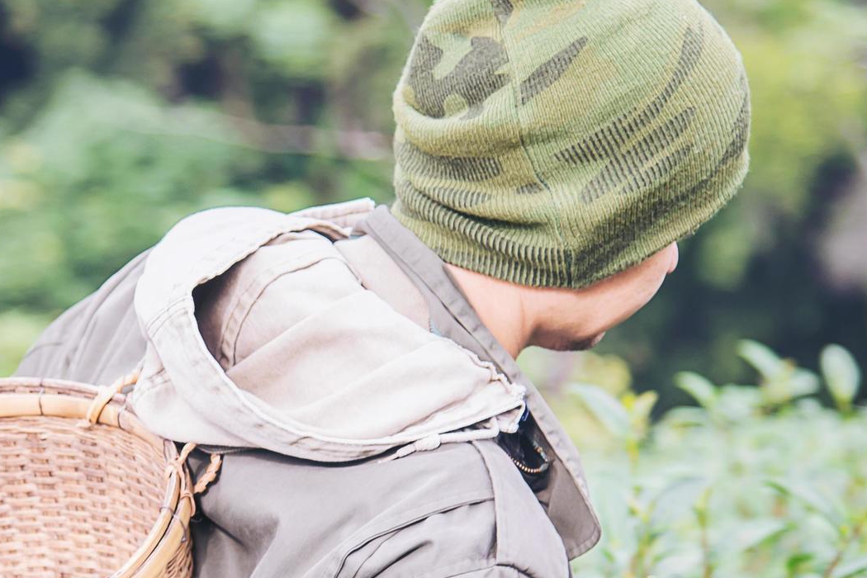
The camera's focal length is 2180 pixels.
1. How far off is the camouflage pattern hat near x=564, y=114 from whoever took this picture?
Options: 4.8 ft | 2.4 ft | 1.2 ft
4.8 ft
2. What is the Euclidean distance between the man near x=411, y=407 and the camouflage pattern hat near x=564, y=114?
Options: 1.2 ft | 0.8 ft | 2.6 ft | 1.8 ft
0.8 ft
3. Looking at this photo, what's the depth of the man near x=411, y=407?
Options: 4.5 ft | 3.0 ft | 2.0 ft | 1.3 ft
4.5 ft
